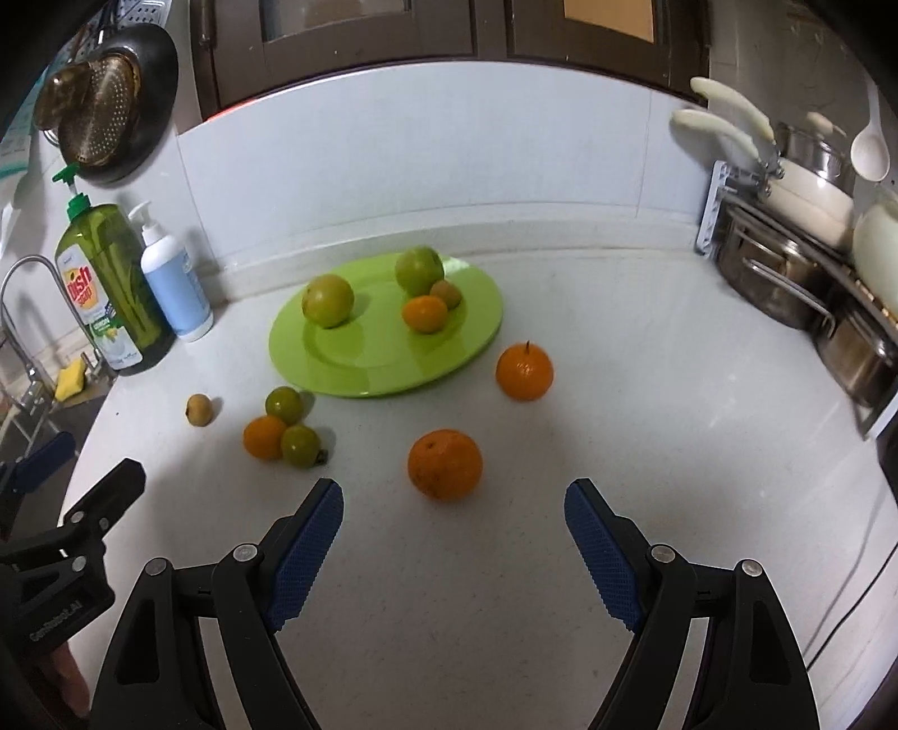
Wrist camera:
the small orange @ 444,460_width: 4 centimetres.
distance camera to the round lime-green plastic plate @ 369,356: 29 centimetres.
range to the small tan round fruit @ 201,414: 24 centimetres.
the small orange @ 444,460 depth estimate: 18 centimetres.
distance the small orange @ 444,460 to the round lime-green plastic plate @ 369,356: 14 centimetres.
